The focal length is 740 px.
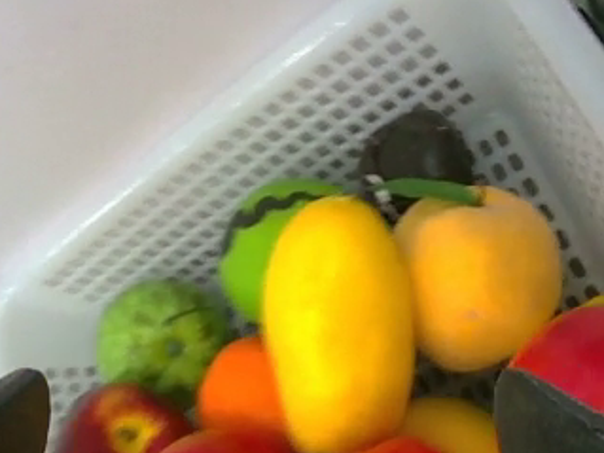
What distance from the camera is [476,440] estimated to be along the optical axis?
306 mm

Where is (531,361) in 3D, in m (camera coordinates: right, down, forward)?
(0.075, 0.044, 0.240)

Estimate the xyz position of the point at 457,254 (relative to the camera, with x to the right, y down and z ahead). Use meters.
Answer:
(0.062, 0.012, 0.300)

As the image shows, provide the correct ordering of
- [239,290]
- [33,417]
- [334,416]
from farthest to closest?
[239,290] > [334,416] > [33,417]

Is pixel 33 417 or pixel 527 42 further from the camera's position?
pixel 527 42

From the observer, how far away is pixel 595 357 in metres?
0.223

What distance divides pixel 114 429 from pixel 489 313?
180 millimetres

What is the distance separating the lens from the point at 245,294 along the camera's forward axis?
358 mm

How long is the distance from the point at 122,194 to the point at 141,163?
0.019 meters

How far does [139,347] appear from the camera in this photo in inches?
15.51

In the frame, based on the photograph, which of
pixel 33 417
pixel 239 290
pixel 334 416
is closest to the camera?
pixel 33 417

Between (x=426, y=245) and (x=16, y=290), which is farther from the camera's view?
(x=16, y=290)

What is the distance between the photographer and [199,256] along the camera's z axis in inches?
17.05

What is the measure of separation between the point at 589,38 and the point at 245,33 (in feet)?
0.473

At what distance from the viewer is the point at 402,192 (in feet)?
1.121

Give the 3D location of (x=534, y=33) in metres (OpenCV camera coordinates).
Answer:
(0.089, -0.073, 0.289)

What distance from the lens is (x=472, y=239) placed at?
0.991 ft

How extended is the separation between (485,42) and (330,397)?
0.177 metres

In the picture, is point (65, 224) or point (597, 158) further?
point (65, 224)

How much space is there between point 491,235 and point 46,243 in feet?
0.777

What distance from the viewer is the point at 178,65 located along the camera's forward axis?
0.337 metres

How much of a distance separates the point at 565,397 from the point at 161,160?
0.278 m

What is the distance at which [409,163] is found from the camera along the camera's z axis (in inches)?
13.80
